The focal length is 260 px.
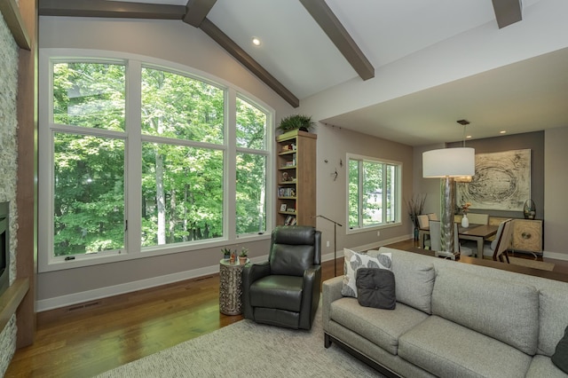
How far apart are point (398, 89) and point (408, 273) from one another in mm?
2667

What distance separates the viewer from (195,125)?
166 inches

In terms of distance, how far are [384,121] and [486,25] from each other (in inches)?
84.7

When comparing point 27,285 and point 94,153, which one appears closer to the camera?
point 27,285

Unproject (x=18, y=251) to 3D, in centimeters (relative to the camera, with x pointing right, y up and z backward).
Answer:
(-238, -56, -232)

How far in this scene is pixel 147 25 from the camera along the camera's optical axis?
12.2 feet

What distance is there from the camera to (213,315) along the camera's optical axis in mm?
2918

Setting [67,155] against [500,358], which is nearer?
[500,358]

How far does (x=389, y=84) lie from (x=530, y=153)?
4.31 m

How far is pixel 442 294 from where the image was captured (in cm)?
201

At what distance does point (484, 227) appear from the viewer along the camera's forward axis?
482 cm

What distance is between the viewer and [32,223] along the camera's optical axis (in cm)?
243

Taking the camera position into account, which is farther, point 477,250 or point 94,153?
point 477,250

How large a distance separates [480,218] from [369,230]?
8.07 feet

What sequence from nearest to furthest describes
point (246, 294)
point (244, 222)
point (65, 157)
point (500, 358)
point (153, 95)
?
point (500, 358) < point (246, 294) < point (65, 157) < point (153, 95) < point (244, 222)

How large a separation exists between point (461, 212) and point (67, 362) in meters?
7.62

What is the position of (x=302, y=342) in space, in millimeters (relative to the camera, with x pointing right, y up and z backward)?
(169, -1423, -2406)

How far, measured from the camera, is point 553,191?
17.4 feet

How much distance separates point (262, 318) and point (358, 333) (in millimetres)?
1045

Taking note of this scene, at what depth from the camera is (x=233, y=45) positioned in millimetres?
4430

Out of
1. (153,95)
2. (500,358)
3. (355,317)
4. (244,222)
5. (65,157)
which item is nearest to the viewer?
(500,358)

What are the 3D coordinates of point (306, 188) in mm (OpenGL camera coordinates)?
(428, 8, -4898)

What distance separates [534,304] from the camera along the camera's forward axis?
165 cm
